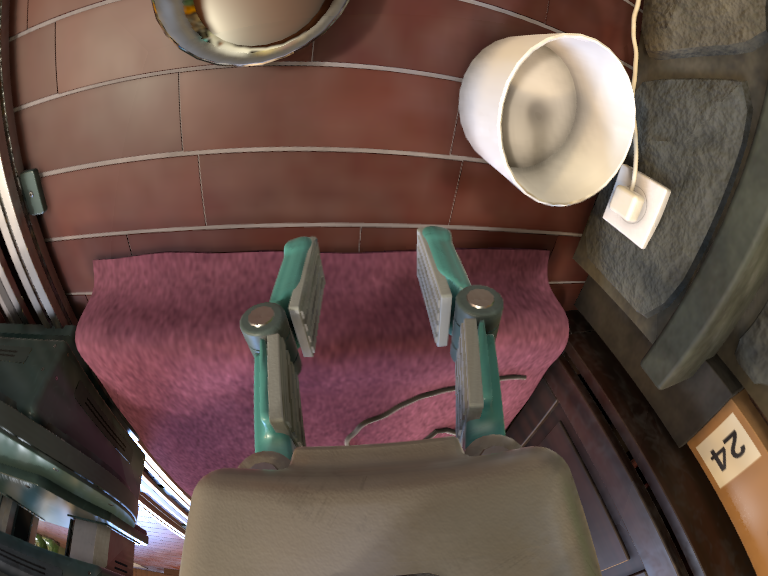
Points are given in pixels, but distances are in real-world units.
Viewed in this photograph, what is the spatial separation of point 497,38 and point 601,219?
287mm

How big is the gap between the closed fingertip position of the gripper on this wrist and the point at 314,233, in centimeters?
28.8

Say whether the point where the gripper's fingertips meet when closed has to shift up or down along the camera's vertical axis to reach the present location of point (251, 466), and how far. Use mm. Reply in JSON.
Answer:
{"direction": "down", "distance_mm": 43}

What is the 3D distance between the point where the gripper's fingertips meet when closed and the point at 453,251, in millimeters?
34

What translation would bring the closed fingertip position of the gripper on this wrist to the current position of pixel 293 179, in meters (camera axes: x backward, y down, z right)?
(-0.225, -0.114, -0.094)

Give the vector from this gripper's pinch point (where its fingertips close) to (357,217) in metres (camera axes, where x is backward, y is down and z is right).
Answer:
(-0.270, -0.078, -0.026)

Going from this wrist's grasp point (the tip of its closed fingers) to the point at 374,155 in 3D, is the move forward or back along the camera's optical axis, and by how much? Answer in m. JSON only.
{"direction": "forward", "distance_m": 0.227}

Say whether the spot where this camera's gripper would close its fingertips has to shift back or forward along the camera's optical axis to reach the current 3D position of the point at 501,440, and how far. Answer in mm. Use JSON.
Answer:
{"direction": "back", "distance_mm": 69}

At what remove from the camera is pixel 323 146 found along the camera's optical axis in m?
0.346

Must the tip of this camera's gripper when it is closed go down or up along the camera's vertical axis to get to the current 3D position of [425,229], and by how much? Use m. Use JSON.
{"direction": "up", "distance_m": 0.018}

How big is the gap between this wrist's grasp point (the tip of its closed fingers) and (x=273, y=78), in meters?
0.275

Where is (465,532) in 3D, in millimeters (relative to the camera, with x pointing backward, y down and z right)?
(-42, 37, 12)

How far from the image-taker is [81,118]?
25.0 cm

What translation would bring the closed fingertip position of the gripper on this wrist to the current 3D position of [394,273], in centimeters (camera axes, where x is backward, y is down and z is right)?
(-30.7, -1.4, 1.9)

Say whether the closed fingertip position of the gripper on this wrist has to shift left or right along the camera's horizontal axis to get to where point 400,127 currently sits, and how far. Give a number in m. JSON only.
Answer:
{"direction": "right", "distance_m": 0.023}

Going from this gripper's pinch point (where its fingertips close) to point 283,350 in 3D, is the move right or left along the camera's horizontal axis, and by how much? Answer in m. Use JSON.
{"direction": "left", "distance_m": 0.023}

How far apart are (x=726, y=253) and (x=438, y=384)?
0.393 m

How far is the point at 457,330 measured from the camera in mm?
106

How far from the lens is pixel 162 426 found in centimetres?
41.4

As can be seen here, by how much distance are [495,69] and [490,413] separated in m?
0.304
